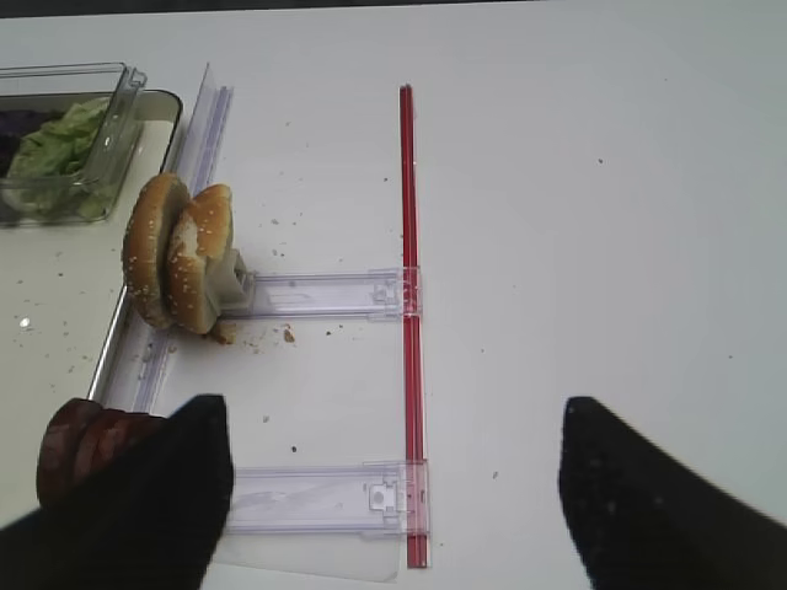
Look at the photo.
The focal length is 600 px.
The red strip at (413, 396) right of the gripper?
Yep
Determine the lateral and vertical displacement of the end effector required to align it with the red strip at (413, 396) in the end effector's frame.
Move the gripper 0.4 inches right and 4.8 inches down.
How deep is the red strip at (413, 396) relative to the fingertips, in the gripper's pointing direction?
Around 8.0 inches to go.
